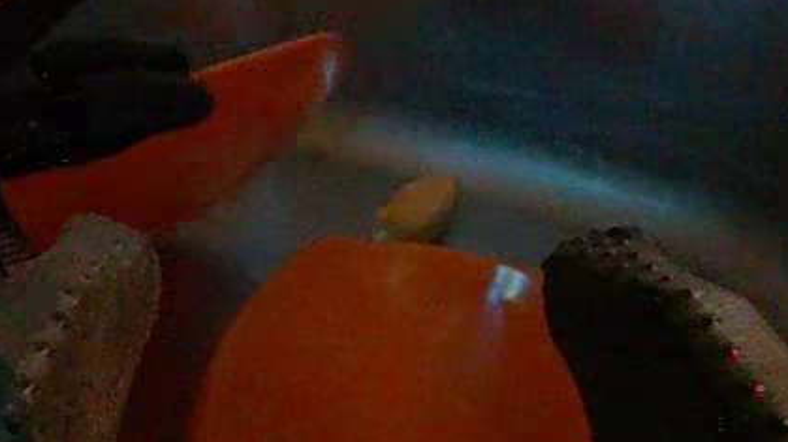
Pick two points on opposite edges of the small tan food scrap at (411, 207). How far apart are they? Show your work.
Real size ≈ 4.5 cm
Edges: (382, 206), (455, 210)
Size in pixels = √((455 - 382)² + (210 - 206)²) = 73 px
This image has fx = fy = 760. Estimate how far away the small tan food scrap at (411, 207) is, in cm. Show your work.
Distance = focal length × real size / size in pixels = 760 × 4.5 / 73 = 46.8 cm
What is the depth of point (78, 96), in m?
0.210
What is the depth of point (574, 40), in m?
0.415
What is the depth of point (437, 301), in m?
0.335
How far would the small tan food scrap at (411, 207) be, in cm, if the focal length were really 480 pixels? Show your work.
Distance = focal length × real size / size in pixels = 480 × 4.5 / 73 = 29.6 cm
